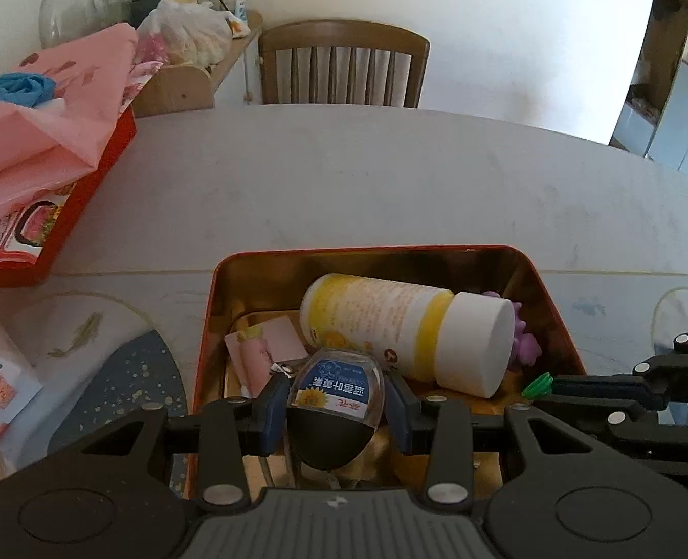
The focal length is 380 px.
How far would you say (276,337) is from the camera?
0.214m

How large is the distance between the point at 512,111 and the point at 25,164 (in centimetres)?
131.8

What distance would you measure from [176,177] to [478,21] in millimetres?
1022

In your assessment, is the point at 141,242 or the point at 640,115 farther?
the point at 640,115

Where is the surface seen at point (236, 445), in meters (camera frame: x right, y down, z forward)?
(-0.024, 0.036, 0.076)

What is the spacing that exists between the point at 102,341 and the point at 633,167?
726 millimetres

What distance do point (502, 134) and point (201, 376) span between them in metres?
0.487

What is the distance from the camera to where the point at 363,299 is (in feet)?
0.604

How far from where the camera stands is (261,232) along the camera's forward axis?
308mm

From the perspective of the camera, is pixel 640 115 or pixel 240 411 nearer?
pixel 240 411

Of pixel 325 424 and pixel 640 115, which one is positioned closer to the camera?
pixel 325 424

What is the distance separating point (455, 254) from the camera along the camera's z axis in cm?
21.8

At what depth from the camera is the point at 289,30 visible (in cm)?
83.8

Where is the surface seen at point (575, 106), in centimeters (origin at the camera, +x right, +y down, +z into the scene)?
(82.9, -62.2, 108.2)

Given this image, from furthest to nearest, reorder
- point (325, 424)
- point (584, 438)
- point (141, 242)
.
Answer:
point (141, 242) > point (325, 424) > point (584, 438)

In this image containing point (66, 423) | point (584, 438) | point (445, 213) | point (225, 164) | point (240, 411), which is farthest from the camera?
point (225, 164)

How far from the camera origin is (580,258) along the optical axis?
1.026ft

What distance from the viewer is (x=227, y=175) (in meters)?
0.363

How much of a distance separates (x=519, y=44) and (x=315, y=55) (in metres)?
0.636

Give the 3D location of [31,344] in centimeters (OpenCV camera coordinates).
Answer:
(-23.9, 4.8, 21.7)

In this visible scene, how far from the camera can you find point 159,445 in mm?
75

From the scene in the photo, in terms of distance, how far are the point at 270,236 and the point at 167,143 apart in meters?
0.230

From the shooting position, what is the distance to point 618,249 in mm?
326
